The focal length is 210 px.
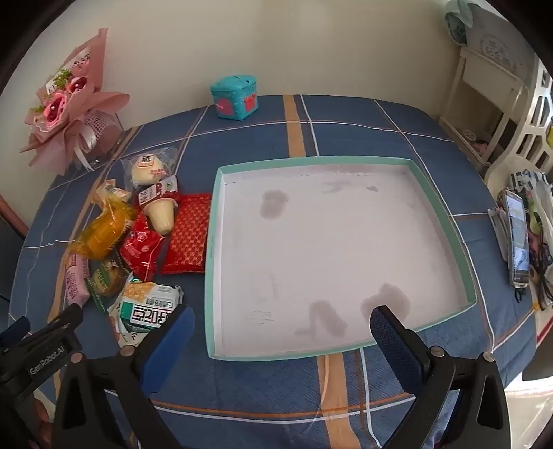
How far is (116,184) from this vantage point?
0.312 m

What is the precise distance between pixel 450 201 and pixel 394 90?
37.6cm

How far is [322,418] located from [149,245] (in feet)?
0.823

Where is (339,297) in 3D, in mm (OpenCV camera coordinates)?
(60, 54, 204)

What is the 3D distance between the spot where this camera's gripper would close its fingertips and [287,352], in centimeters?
8.3

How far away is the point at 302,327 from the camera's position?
0.191 m

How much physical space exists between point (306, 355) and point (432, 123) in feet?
2.011

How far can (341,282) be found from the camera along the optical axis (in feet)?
0.692

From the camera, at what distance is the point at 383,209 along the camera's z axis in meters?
0.254

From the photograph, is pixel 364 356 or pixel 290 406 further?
pixel 364 356

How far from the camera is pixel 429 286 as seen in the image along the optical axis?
20.0 centimetres

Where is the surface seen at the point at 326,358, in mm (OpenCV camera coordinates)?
(44, 108, 176)

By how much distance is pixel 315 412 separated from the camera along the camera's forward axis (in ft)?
0.487

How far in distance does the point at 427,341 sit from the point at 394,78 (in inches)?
23.34

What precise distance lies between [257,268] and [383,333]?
0.516 ft

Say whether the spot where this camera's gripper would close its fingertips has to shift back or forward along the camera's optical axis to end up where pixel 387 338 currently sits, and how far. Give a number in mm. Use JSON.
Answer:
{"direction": "back", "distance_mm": 50}

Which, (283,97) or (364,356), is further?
(283,97)

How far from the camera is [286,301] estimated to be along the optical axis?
204 mm

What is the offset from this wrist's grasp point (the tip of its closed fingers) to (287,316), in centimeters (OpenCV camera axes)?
(0.6, 3.4, 6.8)

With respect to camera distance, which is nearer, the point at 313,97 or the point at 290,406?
the point at 290,406

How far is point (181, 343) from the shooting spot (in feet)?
0.267

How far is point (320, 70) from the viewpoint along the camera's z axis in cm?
37.9

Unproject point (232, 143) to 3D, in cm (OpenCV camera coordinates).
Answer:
(-8.3, -17.2, 33.2)

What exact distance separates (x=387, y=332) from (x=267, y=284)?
0.481 feet

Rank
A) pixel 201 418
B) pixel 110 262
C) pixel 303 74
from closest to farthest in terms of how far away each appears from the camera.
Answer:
pixel 201 418, pixel 110 262, pixel 303 74

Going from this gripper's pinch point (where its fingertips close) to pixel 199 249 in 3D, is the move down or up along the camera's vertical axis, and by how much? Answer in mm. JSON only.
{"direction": "up", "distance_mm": 30}

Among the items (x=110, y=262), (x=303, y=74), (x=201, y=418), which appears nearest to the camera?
(x=201, y=418)
